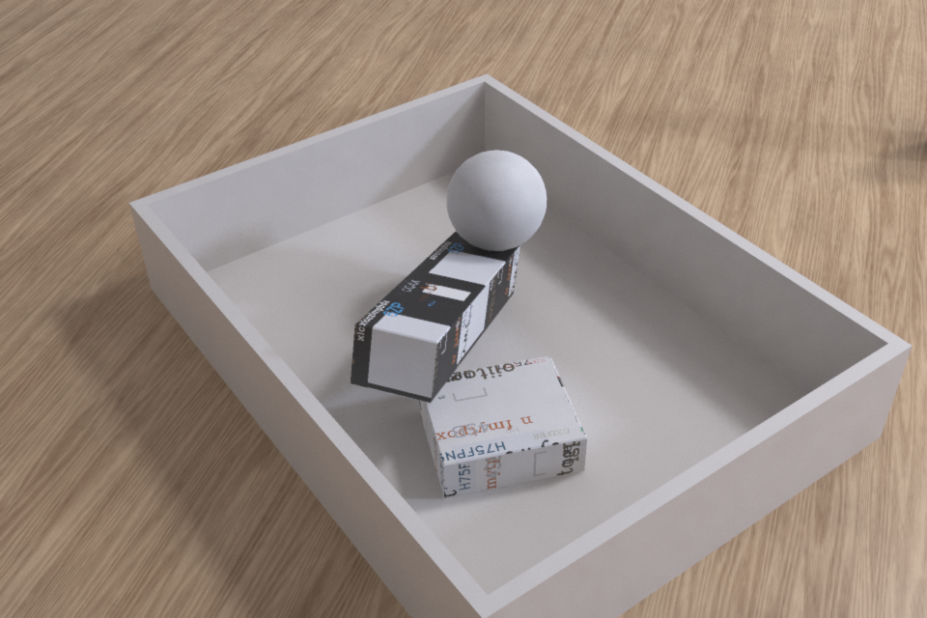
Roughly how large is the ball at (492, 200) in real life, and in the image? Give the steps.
Real size ≈ 6.5 cm
Opposite edges: (446, 200), (546, 200)
Size in pixels = 546 − 446 = 100 px
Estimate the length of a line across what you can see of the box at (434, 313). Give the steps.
Real size ≈ 6.0 cm
Opposite edges: (397, 285), (474, 344)
Size in pixels = √((474 − 397)² + (344 − 285)²) = 97 px
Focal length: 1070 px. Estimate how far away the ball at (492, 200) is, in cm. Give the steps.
Distance = focal length × real size / size in pixels = 1070 × 6.5 / 100 = 69.5 cm
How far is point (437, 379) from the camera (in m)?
0.593
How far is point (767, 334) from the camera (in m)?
0.684
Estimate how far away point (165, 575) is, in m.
0.579
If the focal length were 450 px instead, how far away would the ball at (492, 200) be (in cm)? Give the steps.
Distance = focal length × real size / size in pixels = 450 × 6.5 / 100 = 29.2 cm
